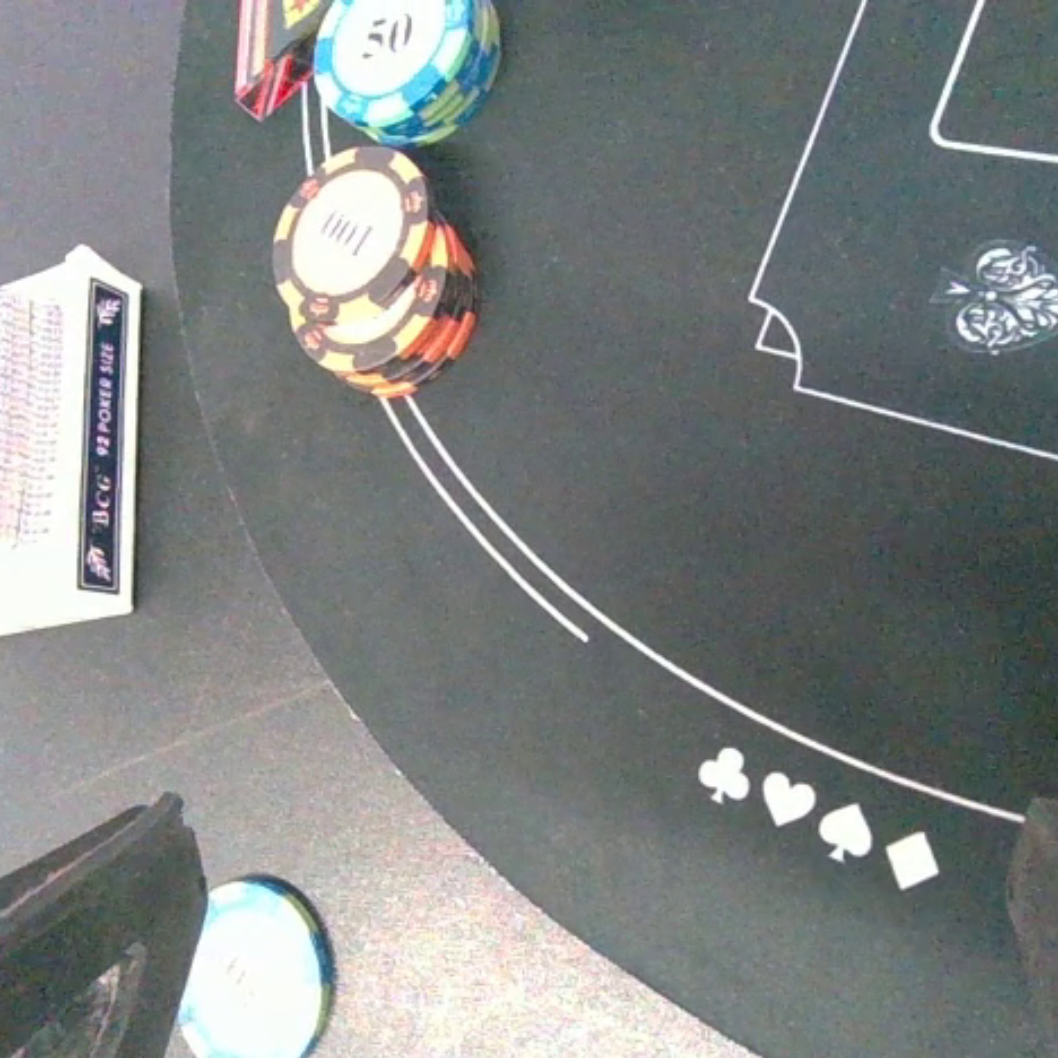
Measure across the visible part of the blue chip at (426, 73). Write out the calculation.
Actual size ≈ 4.1 cm
Endpoints: (315, 73), (496, 73)
Apparent size = 496 − 315 = 181 px
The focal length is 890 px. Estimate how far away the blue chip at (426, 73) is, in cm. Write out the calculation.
Distance = focal length × actual size / apparent size = 890 × 4.1 / 181 = 20.2 cm
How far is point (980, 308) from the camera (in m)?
0.15
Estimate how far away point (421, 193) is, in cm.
17.9
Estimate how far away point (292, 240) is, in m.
0.19
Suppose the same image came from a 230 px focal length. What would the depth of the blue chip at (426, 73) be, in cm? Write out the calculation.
Distance = focal length × actual size / apparent size = 230 × 4.1 / 181 = 5.2 cm
